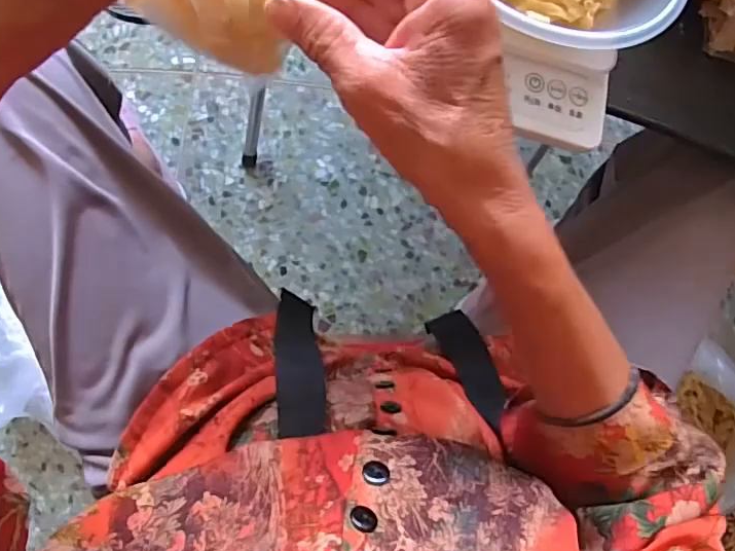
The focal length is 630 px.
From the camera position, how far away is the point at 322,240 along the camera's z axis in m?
0.89

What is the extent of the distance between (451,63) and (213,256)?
29.7 cm

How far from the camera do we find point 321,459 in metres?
0.29

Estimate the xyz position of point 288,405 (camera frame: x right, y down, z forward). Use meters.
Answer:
(-0.049, 0.081, 0.387)

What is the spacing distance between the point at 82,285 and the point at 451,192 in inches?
10.29

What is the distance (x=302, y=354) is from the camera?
1.498 feet

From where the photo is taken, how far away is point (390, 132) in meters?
0.23

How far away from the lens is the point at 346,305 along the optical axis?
886mm

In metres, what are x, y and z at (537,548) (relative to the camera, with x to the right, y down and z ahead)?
(0.083, 0.126, 0.271)

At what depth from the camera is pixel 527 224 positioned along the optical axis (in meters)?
0.25

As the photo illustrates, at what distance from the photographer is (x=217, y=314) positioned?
0.45 m

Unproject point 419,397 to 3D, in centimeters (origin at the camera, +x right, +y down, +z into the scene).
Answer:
(3.2, 7.4, 38.0)

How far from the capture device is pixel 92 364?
38.9 cm

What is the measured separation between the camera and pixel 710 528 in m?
0.28
